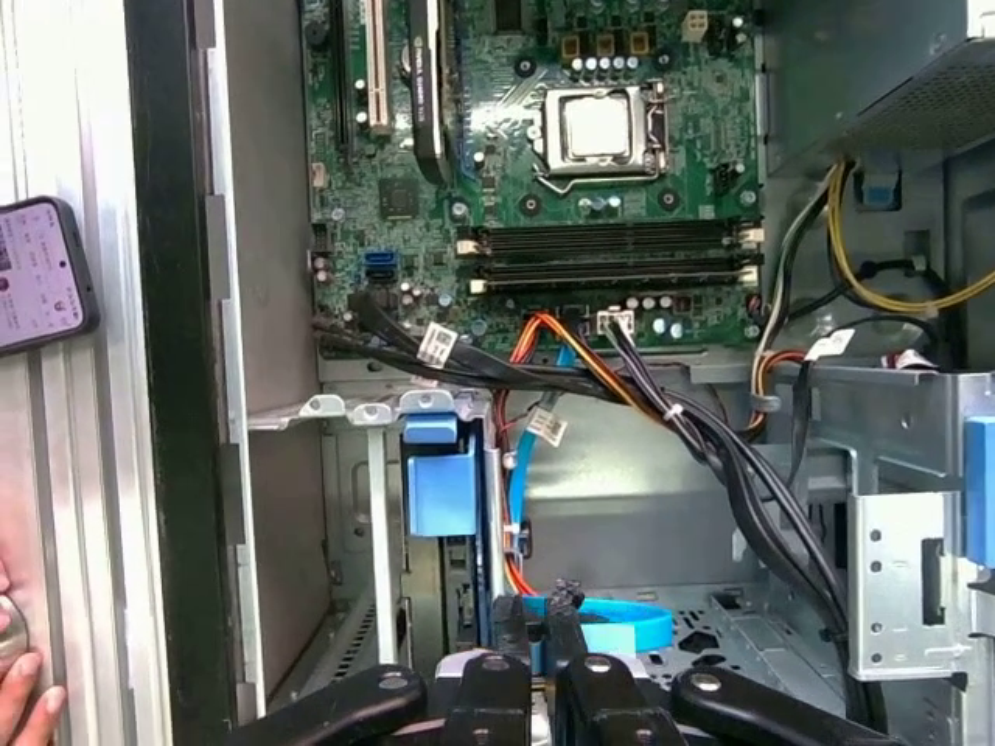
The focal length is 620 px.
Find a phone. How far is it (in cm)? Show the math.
Position in the image: (39, 272)
Opposite edges: (49, 196), (49, 342)
Size in pixels = 342 - 196 = 146 px
Actual size ≈ 8.2 cm
Distance = focal length · actual size / size in pixels = 620 · 8.2 / 146 = 34.8 cm
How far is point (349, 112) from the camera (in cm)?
33.1
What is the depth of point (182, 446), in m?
0.18
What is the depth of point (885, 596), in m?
0.20
